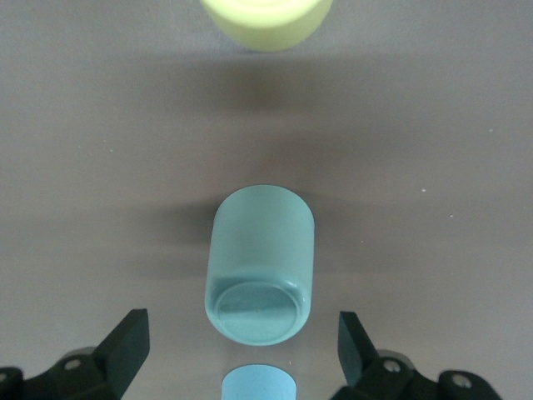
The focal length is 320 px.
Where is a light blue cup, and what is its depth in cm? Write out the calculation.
Location: (259, 385)
Opposite edges: (222, 382), (295, 382)
Span in the image = 295 - 222 = 73 px
Physical span ≈ 7.1 cm
Depth = focal length · physical span / span in the image = 320 · 7.1 / 73 = 31.1 cm
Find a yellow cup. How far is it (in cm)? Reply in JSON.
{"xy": [267, 22], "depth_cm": 11.1}
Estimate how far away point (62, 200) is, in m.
0.234
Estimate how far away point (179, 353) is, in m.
0.303
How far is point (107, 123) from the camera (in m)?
0.209
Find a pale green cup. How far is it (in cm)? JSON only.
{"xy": [261, 267], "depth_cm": 16.0}
